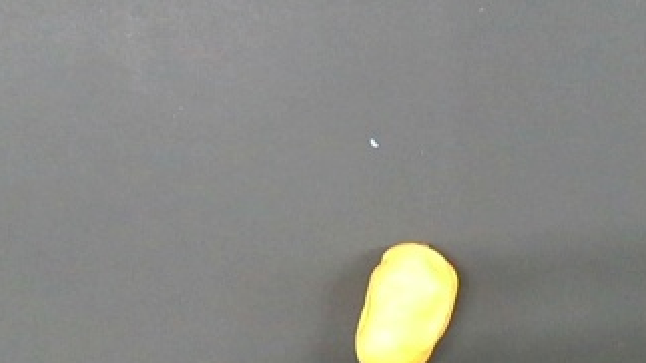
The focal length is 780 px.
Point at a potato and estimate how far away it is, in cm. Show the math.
Pixel: (406, 309)
Edge pixels: (365, 300), (450, 323)
Apparent span = sqrt((450 - 365)**2 + (323 - 300)**2) = 88 px
True span ~ 5.8 cm
Distance from the camera = focal length * true span / apparent span = 780 * 5.8 / 88 = 51.4 cm
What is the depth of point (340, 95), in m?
0.533
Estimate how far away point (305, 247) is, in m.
0.550
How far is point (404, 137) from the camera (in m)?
0.536
